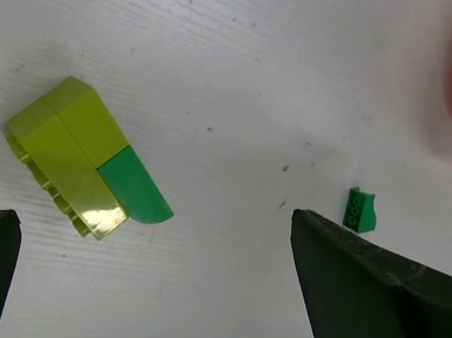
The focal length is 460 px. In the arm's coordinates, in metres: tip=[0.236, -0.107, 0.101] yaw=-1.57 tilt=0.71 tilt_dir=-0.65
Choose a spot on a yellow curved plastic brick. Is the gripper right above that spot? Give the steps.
Yellow curved plastic brick: pixel (40, 140)
Where the gripper would land: (89, 163)
Offset right in the picture ≈ -0.020 m
Offset up in the picture ≈ 0.013 m
Picture right, in the arm's axes = (cos(yaw), sin(yaw)) = (cos(-1.57), sin(-1.57)) = (0.001, -1.000)
Picture up, in the arm's axes = (-sin(yaw), cos(yaw)) = (1.000, 0.001)
Move = offset right × picture right + offset up × picture up = -0.020 × (0.001, -1.000) + 0.013 × (1.000, 0.001) = (0.013, 0.020) m
New position = tip + move = (0.236, -0.107) + (0.013, 0.020) = (0.249, -0.087) m
Distance to move = √(0.013² + 0.020²) = 0.024 m
Lined up (within 0.02 m)? 0.024 ≥ 0.02, so no
